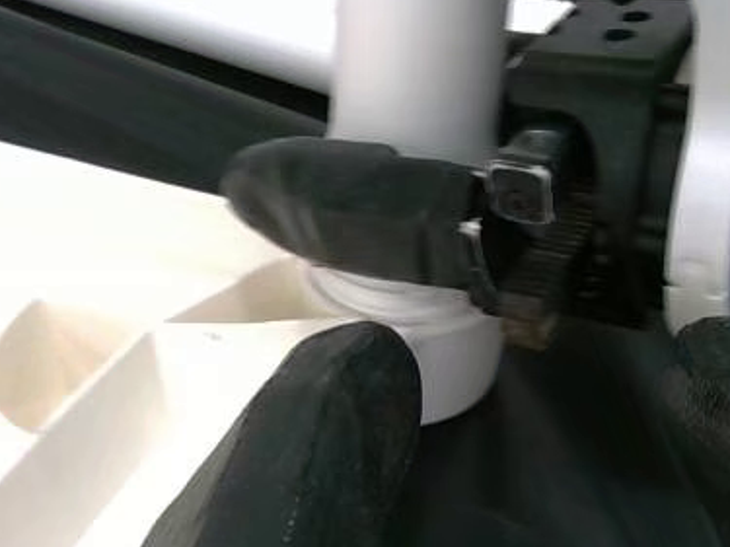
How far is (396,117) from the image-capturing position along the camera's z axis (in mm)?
150

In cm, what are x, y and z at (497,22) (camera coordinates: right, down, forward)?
(2.4, -4.6, 14.5)

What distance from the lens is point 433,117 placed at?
0.149m

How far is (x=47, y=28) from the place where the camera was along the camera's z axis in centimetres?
30.6

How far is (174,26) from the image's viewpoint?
0.305 metres

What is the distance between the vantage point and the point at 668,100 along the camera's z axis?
12.2 cm

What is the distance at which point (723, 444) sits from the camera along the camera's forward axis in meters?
0.079

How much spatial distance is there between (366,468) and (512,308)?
0.194ft

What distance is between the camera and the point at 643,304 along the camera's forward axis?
0.135 m

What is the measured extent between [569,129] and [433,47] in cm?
3.0

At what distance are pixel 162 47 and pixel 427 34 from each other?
198 millimetres

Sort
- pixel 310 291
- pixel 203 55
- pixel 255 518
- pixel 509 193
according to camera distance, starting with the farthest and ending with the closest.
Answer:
pixel 203 55
pixel 310 291
pixel 509 193
pixel 255 518

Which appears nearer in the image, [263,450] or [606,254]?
[263,450]

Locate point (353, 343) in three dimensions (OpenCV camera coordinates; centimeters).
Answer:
(-0.1, 0.8, 9.0)

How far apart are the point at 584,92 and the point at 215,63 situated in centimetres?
20.9

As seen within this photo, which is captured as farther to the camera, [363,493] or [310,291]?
[310,291]

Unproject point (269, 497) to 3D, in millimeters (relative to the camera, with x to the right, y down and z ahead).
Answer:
(-7, 17, 63)

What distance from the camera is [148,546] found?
68 millimetres

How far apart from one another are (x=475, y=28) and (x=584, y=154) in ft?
0.103

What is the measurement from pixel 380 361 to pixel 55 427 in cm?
7.6

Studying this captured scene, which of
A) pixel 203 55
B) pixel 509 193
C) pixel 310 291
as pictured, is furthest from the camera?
pixel 203 55

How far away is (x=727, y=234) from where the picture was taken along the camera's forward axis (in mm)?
114
